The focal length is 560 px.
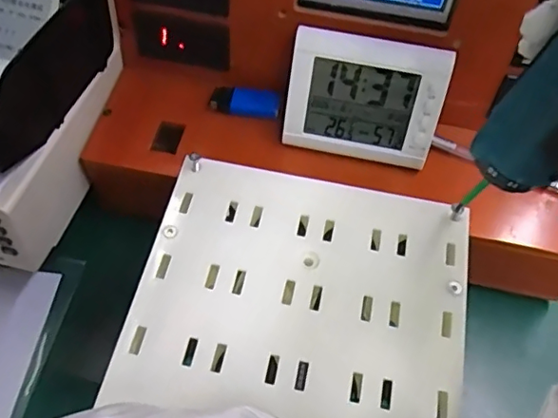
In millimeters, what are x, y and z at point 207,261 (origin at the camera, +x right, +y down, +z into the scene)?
(-40, 29, 314)

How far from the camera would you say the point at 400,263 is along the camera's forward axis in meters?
0.317

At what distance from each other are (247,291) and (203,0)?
23.9 cm

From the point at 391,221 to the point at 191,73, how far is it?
0.774 feet

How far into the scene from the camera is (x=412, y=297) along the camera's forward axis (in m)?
0.306

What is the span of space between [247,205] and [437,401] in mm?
148

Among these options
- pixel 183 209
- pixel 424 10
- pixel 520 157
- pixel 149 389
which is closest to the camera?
pixel 520 157

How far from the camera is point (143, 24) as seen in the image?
1.494ft

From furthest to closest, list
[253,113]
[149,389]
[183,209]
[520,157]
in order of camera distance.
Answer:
[253,113]
[183,209]
[149,389]
[520,157]

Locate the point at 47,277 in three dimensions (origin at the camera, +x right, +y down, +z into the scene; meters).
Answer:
(-0.195, 0.058, 0.473)

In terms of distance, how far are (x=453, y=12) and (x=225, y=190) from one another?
210 millimetres

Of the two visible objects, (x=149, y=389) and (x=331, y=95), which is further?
(x=331, y=95)

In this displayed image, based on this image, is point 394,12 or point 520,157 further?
point 394,12

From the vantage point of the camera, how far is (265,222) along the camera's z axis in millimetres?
328

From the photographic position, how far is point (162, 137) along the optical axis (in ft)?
1.499

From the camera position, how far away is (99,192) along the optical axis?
19.35 inches

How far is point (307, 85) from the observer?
1.358 feet

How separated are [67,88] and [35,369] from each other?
22.1 cm

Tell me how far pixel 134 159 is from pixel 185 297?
0.182 meters

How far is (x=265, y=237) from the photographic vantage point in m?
0.324

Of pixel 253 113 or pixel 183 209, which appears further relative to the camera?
pixel 253 113

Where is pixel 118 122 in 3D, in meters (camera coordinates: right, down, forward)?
(-0.132, -0.071, 0.463)

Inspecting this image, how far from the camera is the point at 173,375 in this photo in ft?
0.913
